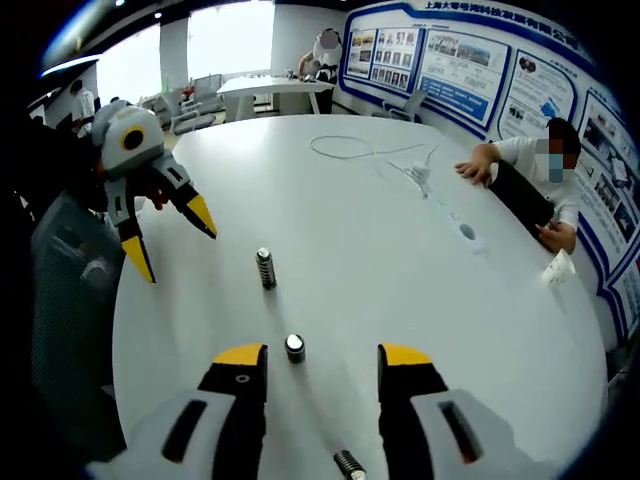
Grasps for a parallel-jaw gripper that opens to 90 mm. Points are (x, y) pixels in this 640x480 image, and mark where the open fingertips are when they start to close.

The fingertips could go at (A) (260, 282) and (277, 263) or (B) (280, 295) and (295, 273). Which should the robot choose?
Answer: A

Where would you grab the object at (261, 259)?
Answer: [[241, 285], [291, 257]]

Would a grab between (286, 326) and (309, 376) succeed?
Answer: Yes

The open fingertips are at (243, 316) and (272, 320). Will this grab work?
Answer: No

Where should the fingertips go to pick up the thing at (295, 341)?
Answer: [[274, 353], [315, 349]]

